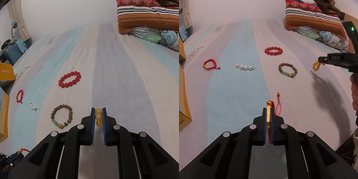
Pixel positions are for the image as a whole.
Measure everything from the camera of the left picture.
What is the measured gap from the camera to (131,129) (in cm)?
14.5

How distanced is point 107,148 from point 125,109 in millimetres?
94

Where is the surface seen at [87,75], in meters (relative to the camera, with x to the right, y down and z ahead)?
(-0.008, -0.046, 0.279)

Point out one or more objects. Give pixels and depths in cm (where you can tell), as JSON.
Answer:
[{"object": "red bead bracelet", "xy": [69, 81]}, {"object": "striped bed", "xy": [131, 85], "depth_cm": 21.5}, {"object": "brown bead bracelet", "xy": [62, 116]}]

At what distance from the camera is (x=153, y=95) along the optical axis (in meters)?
0.179

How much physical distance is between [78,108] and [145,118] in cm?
16.1

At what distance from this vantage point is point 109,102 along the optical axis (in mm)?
198

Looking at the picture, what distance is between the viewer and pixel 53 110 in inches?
8.31

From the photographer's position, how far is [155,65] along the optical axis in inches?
9.94

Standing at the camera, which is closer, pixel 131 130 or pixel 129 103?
pixel 131 130

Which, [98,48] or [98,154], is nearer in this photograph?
[98,154]

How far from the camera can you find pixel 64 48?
528mm

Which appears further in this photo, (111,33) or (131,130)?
(111,33)

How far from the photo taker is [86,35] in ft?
2.038

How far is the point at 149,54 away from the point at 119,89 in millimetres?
304

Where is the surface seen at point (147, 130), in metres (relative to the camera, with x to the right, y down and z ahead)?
(0.119, 0.087, 0.132)

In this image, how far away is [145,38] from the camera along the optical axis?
1.544 ft

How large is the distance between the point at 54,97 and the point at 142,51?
44.5cm
